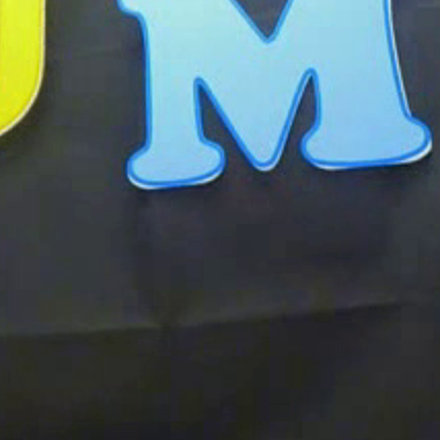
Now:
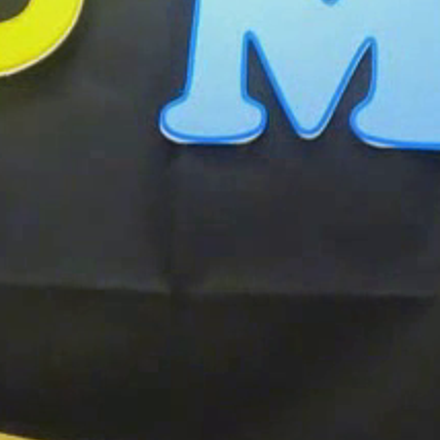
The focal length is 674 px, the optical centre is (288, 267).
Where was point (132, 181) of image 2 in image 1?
[110, 229]
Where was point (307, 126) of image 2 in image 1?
[263, 159]
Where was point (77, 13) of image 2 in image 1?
[39, 78]
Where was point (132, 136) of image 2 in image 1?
[105, 187]
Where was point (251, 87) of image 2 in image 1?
[207, 129]
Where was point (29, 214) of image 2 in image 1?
[22, 267]
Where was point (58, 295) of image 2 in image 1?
[59, 338]
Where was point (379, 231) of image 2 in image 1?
[342, 247]
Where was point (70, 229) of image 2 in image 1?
[61, 276]
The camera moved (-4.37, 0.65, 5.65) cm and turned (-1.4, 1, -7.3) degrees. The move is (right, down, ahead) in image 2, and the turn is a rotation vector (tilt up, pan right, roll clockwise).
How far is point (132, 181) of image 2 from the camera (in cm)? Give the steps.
Match in image 1: (110, 229)
Lens distortion: too large to triangulate
Depth ≈ 71.8 cm
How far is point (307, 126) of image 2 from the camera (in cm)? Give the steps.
Match in image 1: (263, 159)
Lens distortion: too large to triangulate
Depth ≈ 70.2 cm
